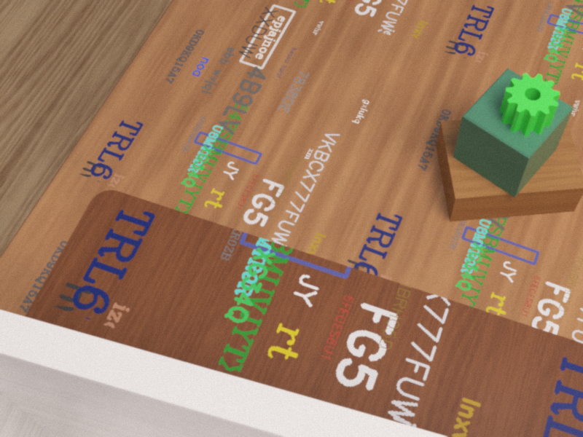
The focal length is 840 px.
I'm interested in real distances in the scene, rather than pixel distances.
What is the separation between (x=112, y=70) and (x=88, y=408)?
147.2cm

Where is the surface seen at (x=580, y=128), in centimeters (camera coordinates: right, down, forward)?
(17.1, -5.3, 49.9)

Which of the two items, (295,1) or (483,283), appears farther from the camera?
(295,1)

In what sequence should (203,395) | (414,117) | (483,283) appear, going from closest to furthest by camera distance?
(203,395) < (483,283) < (414,117)

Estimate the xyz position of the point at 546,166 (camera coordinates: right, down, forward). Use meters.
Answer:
(0.138, -0.028, 0.458)

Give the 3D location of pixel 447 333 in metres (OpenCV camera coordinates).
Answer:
(0.081, 0.060, 0.440)

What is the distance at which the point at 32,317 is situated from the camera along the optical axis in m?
0.46

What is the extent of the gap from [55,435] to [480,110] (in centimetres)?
25.7

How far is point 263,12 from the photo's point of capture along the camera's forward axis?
1.817 ft

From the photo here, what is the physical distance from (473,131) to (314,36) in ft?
0.50

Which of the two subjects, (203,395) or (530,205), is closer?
(203,395)

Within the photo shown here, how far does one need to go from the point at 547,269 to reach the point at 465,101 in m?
0.12

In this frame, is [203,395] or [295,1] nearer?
[203,395]

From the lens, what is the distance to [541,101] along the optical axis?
16.07 inches

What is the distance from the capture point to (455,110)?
509 millimetres

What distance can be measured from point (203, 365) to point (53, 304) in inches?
3.59

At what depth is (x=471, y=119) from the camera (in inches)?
16.78

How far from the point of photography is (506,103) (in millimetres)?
411

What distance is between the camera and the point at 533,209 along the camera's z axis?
0.47 meters

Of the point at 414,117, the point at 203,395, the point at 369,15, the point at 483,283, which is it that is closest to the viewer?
the point at 203,395

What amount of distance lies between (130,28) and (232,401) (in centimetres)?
159.2

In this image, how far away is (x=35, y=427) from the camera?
14.19 inches

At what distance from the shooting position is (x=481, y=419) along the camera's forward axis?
1.371 ft
